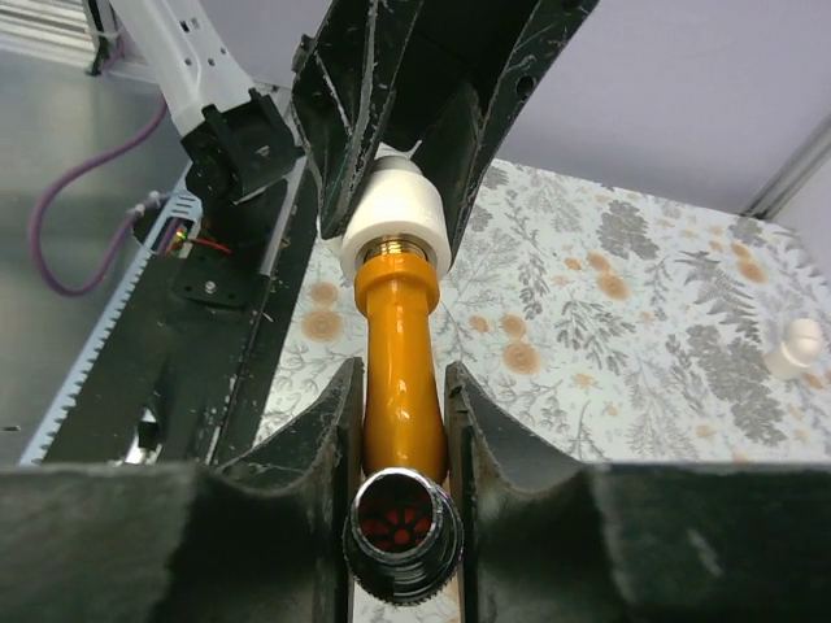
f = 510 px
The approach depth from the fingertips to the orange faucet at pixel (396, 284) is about 0.8 in.
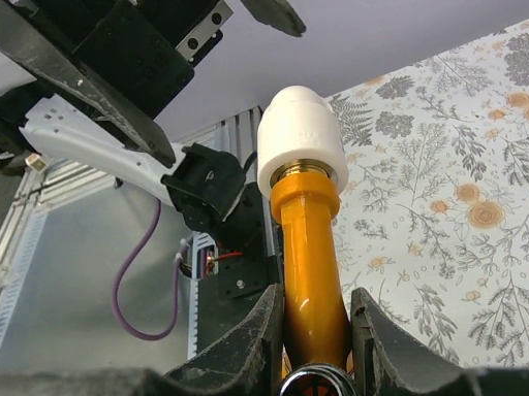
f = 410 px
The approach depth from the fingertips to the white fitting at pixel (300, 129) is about 2.1 in.
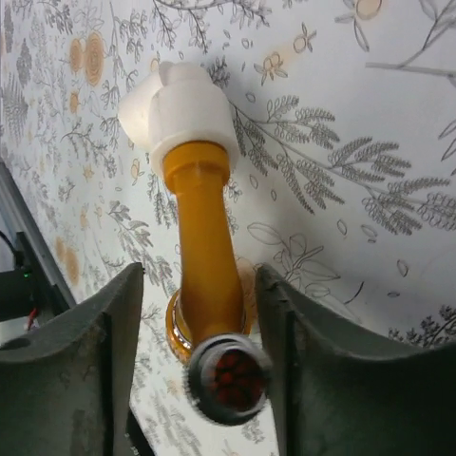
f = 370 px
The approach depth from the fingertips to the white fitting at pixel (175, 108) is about 1.7 in.
